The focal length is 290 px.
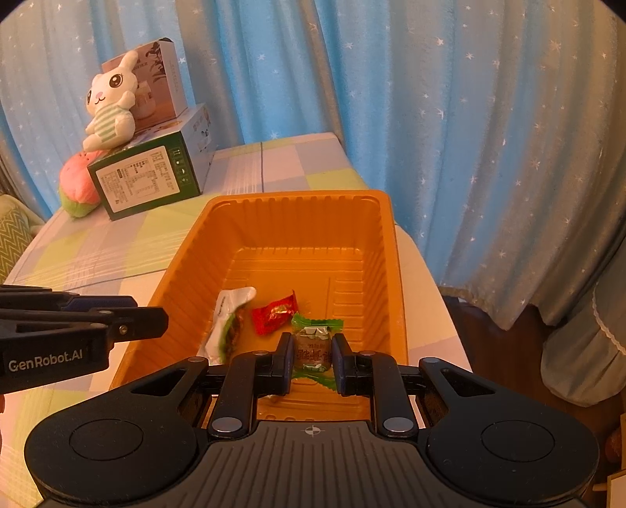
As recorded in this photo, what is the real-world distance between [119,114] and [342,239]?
44.3 centimetres

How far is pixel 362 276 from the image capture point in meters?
0.319

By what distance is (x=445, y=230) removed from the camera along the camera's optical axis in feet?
2.919

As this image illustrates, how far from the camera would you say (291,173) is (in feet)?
1.658

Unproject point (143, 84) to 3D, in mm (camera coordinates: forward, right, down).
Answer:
(424, -338, -370)

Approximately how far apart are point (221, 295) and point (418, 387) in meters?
0.243

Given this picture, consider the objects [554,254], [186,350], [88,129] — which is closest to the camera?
[186,350]

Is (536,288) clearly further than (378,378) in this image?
Yes

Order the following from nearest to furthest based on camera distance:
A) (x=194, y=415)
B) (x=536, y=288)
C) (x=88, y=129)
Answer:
(x=194, y=415) < (x=88, y=129) < (x=536, y=288)

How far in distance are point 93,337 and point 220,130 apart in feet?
2.257

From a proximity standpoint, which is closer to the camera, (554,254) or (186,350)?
(186,350)

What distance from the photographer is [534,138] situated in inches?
22.83

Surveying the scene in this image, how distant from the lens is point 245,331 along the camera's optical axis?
0.923 ft

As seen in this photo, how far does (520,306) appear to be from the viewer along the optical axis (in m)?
0.921

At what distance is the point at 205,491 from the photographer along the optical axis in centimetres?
3.7

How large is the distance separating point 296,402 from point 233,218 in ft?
0.747

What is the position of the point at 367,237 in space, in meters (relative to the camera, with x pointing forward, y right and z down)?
(0.328, 0.062, -0.038)

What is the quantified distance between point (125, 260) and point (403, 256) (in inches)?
15.62

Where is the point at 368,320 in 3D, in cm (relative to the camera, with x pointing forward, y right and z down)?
(25.8, 5.0, 4.5)

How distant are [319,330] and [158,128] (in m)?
0.521

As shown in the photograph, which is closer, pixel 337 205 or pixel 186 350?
pixel 186 350

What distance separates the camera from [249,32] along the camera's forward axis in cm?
53.2

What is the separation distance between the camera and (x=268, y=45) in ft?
1.880
